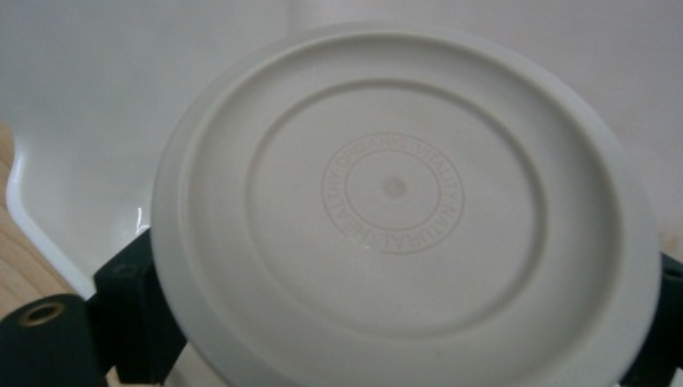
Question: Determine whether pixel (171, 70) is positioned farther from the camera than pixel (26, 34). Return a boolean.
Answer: True

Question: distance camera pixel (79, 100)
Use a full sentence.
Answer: Pixel (79, 100) lies at roughly 11.4 centimetres from the camera.

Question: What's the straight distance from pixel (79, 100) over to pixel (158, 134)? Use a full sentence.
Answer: Between pixel (79, 100) and pixel (158, 134), the distance is 3.3 centimetres.

